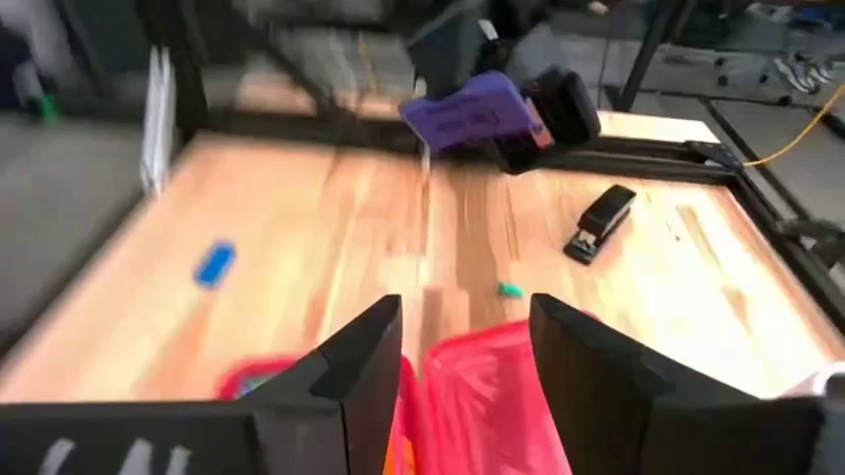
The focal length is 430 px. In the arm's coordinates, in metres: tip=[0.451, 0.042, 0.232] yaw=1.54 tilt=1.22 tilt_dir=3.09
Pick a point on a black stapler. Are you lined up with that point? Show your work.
Black stapler: at (606, 218)
Where the gripper would land, going straight down: below the image
Offset right in the image: about 0.180 m
Offset up in the image: about 0.275 m
Image right, in the arm's axes = (cos(yaw), sin(yaw)) = (cos(1.54), sin(1.54)) = (0.031, 1.000)
Image up, in the arm's axes = (-sin(yaw), cos(yaw)) = (-1.000, 0.031)
Move = offset right * image right + offset up * image up = 0.180 * (0.031, 1.000) + 0.275 * (-1.000, 0.031) = (-0.269, 0.189) m
Target = tip + move = (0.451, 0.042) + (-0.269, 0.189) = (0.182, 0.231) m
Length of the move = sqrt((-0.269)^2 + 0.189^2) = 0.329 m
Lined up (within 0.02 m)? 0.329 >= 0.02, so no
